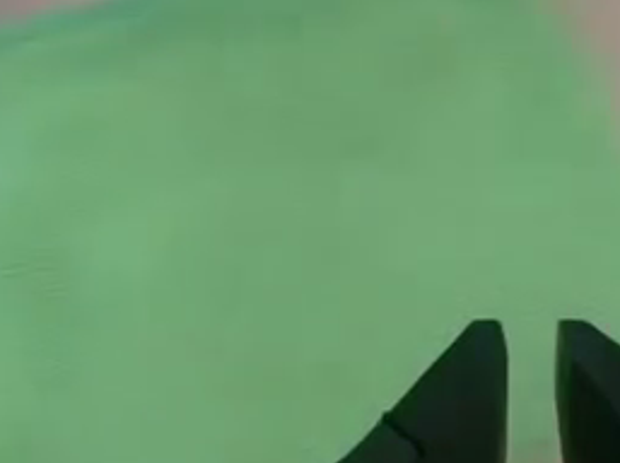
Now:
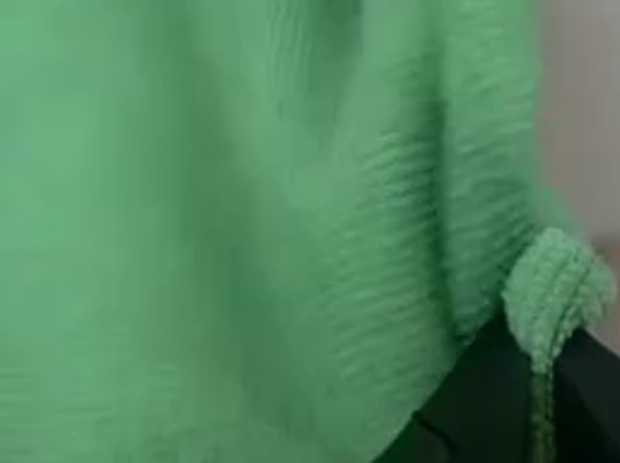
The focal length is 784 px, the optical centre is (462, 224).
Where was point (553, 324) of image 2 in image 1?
moved
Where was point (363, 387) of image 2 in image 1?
hidden
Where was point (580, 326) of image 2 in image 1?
on the gripper
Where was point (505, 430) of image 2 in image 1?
on the gripper
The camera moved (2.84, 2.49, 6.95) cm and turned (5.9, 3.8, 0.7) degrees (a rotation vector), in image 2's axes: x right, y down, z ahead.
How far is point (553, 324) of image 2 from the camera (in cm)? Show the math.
Match in image 1: it moved, so can't triangulate
Depth by eye ~ 10.1 cm
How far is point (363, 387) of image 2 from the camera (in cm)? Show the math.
Match in image 1: hidden, so can't triangulate
Depth by eye ~ 10.9 cm
